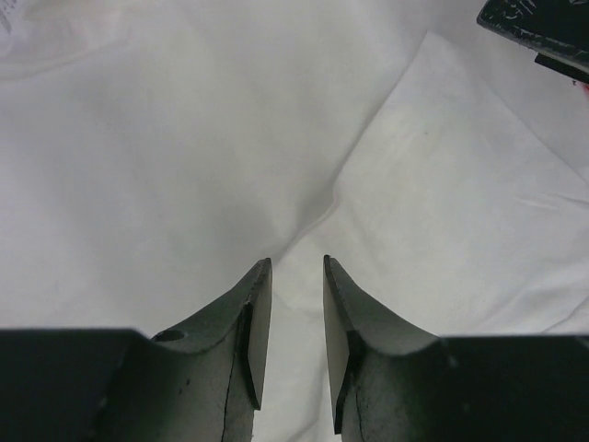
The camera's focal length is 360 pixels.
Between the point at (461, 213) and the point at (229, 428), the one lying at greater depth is the point at (461, 213).
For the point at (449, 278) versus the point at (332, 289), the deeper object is the point at (449, 278).
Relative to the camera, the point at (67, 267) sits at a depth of 17cm.
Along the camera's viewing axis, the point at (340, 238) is 20cm out.
